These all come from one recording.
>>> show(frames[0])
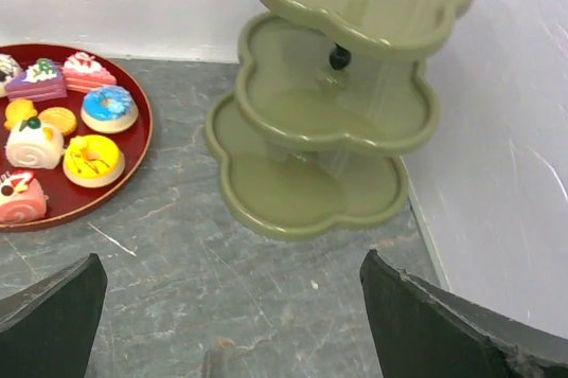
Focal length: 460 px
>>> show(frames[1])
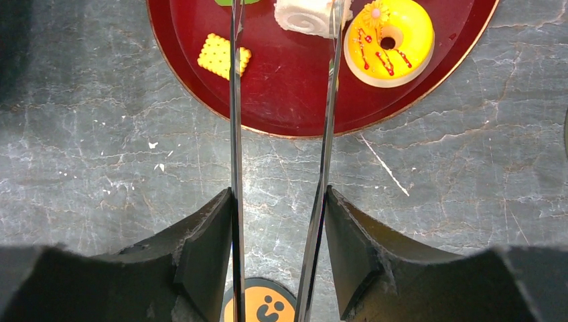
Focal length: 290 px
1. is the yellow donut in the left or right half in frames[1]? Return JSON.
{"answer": "right"}
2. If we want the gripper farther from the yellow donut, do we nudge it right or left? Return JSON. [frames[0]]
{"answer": "right"}
